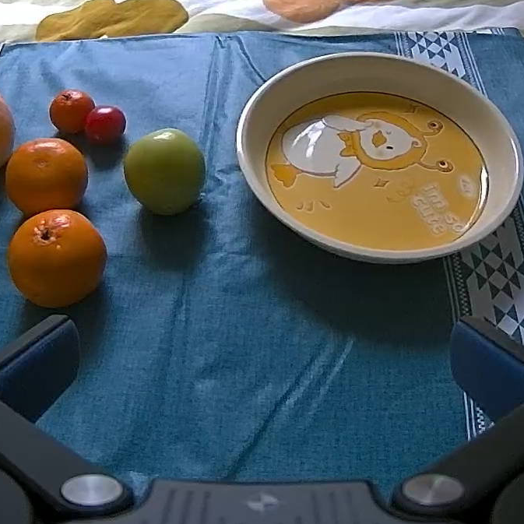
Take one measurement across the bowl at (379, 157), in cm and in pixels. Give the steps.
Physical size ≈ 19.6 cm
Opposite edges: (237, 132), (522, 184)
Size in the image = √((522 - 237)² + (184 - 132)²) = 290 px
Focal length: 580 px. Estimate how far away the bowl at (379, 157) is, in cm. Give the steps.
Depth = focal length × physical size / size in the image = 580 × 19.6 / 290 = 39.2 cm
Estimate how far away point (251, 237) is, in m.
0.373
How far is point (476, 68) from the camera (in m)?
0.492
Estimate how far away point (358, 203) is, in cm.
38.8
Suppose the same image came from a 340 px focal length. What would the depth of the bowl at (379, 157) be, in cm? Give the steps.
Depth = focal length × physical size / size in the image = 340 × 19.6 / 290 = 23.0 cm
